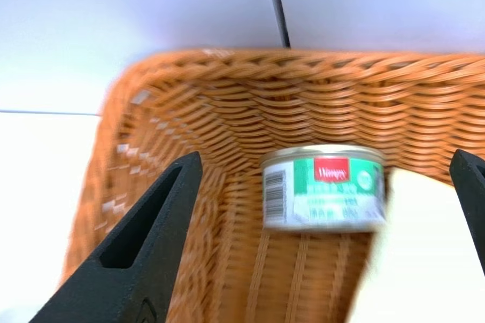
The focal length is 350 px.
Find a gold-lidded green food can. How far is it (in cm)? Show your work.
Position in the image: (324, 178)
Opposite edges: (263, 189), (384, 187)
Apparent span = sqrt((384 - 263)^2 + (189 - 187)^2) = 121 px
Real span: about 7.0 cm
Depth = focal length * real span / apparent span = 350 * 7.0 / 121 = 20.2 cm
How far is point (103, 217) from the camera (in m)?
0.148
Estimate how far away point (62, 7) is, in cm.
15.2
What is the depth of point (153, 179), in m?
0.173
